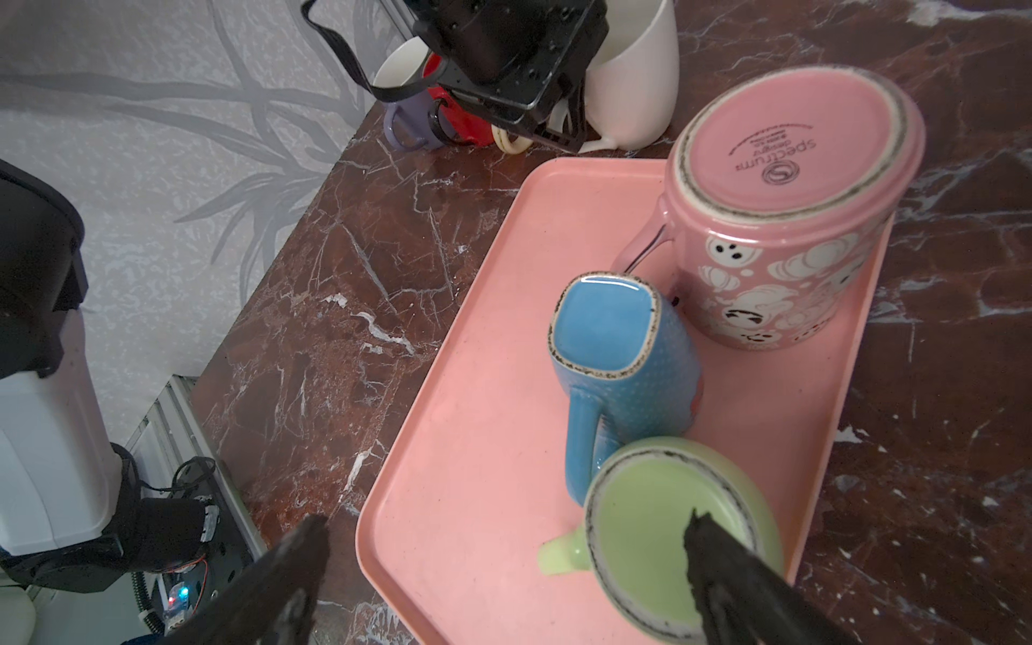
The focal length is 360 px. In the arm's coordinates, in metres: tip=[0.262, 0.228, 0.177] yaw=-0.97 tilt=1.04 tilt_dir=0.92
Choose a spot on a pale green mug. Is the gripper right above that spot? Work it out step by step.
Pale green mug: pixel (664, 478)
Spot straight below the gripper: (575, 532)
Error right in the picture ≈ 0.037 m
Error up in the picture ≈ 0.016 m
Picture right, in the arm's axes = (cos(yaw), sin(yaw)) = (cos(-0.97), sin(-0.97)) = (0.565, -0.825)
Picture up, in the arm's axes = (-sin(yaw), cos(yaw)) = (0.825, 0.565)
Move = error right × picture right + error up × picture up = 0.037 × (0.565, -0.825) + 0.016 × (0.825, 0.565) = (0.034, -0.021) m
Goal = tip + move = (0.262, 0.228) + (0.034, -0.021) = (0.296, 0.207) m
Length of the move = √(0.034² + (-0.021)²) = 0.040 m
Lined up (within 0.02 m)? 0.040 ≥ 0.02, so no
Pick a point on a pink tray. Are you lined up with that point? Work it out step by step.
Pink tray: pixel (467, 502)
Spot straight below the gripper: (575, 532)
Error right in the picture ≈ -0.115 m
Error up in the picture ≈ 0.020 m
Picture right, in the arm's axes = (cos(yaw), sin(yaw)) = (cos(-0.97), sin(-0.97)) = (0.565, -0.825)
Picture up, in the arm's axes = (-sin(yaw), cos(yaw)) = (0.825, 0.565)
Move = error right × picture right + error up × picture up = -0.115 × (0.565, -0.825) + 0.020 × (0.825, 0.565) = (-0.048, 0.106) m
Goal = tip + move = (0.262, 0.228) + (-0.048, 0.106) = (0.214, 0.334) m
Length of the move = √((-0.048)² + 0.106²) = 0.116 m
Lined up (within 0.02 m)? 0.116 ≥ 0.02, so no
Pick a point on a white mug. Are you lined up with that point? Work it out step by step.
White mug: pixel (632, 77)
Spot straight below the gripper: (575, 532)
Error right in the picture ≈ 0.064 m
Error up in the picture ≈ 0.269 m
Picture right, in the arm's axes = (cos(yaw), sin(yaw)) = (cos(-0.97), sin(-0.97)) = (0.565, -0.825)
Picture up, in the arm's axes = (-sin(yaw), cos(yaw)) = (0.825, 0.565)
Move = error right × picture right + error up × picture up = 0.064 × (0.565, -0.825) + 0.269 × (0.825, 0.565) = (0.258, 0.099) m
Goal = tip + move = (0.262, 0.228) + (0.258, 0.099) = (0.520, 0.327) m
Length of the move = √(0.258² + 0.099²) = 0.276 m
Lined up (within 0.02 m)? 0.276 ≥ 0.02, so no
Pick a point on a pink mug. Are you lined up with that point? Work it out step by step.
Pink mug: pixel (793, 162)
Spot straight below the gripper: (575, 532)
Error right in the picture ≈ 0.109 m
Error up in the picture ≈ 0.123 m
Picture right, in the arm's axes = (cos(yaw), sin(yaw)) = (cos(-0.97), sin(-0.97)) = (0.565, -0.825)
Picture up, in the arm's axes = (-sin(yaw), cos(yaw)) = (0.825, 0.565)
Move = error right × picture right + error up × picture up = 0.109 × (0.565, -0.825) + 0.123 × (0.825, 0.565) = (0.163, -0.020) m
Goal = tip + move = (0.262, 0.228) + (0.163, -0.020) = (0.425, 0.208) m
Length of the move = √(0.163² + (-0.020)²) = 0.164 m
Lined up (within 0.02 m)? 0.164 ≥ 0.02, so no
